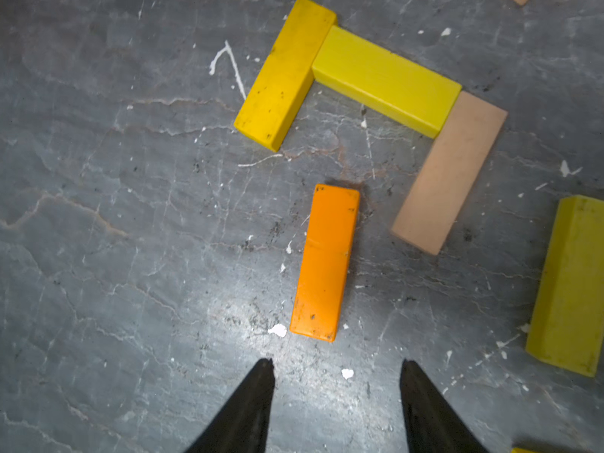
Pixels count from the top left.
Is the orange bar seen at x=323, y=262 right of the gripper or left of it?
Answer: left
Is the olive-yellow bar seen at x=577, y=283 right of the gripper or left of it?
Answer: right
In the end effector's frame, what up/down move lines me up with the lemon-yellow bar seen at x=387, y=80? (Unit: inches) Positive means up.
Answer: 3.7
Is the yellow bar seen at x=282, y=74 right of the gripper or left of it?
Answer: left
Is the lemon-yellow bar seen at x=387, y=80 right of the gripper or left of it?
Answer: right
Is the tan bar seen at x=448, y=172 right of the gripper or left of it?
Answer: right
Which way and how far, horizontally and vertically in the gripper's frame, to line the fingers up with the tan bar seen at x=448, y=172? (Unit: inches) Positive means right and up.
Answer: (2.4, 1.9)
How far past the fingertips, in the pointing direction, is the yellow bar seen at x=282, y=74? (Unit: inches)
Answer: 4.8
